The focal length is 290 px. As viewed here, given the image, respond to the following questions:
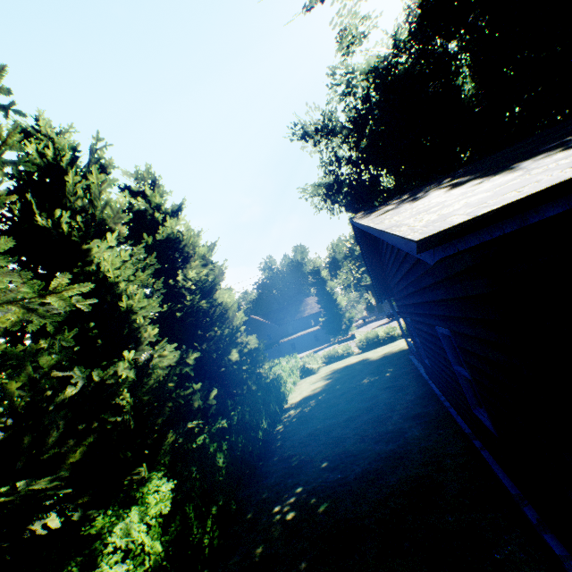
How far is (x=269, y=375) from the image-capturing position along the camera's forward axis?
16516mm

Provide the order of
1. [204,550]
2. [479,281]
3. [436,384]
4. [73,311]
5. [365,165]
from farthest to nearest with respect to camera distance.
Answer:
[365,165] > [436,384] > [73,311] > [204,550] > [479,281]

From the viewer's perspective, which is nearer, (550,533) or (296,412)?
(550,533)

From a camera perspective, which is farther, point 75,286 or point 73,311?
point 73,311

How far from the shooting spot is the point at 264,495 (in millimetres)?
7043

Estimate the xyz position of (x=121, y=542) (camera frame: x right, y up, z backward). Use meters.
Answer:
(-2.17, -3.39, -3.77)

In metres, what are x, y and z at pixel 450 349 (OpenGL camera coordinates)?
(2.96, -1.14, -5.16)

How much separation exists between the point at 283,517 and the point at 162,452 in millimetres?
2990

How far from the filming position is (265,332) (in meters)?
64.9

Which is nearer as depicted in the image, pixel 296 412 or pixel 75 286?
pixel 75 286

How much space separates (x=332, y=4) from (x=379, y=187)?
1398 cm

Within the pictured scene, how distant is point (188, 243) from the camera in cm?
1320

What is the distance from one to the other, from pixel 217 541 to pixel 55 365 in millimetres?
4643

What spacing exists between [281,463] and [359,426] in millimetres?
2707

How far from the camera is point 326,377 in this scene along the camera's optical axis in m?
20.0

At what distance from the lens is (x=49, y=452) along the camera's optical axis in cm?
552

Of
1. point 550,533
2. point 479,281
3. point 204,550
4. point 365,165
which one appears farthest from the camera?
point 365,165

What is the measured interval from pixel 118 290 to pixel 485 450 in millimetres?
9147

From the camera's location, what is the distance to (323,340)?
58156mm

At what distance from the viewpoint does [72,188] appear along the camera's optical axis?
7.86 meters

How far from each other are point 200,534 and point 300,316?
59.7 metres

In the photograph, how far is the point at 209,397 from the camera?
819 centimetres

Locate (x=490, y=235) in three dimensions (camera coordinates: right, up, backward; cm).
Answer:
(98, 24, -138)
